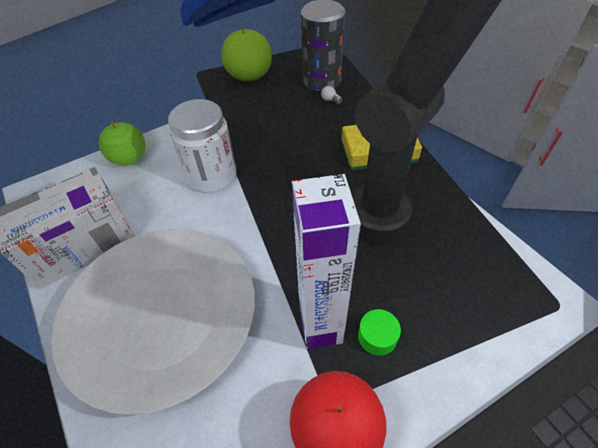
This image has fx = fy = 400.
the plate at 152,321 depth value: 42.6 centimetres.
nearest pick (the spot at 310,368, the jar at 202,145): The spot at 310,368.
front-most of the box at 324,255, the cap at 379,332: The box.
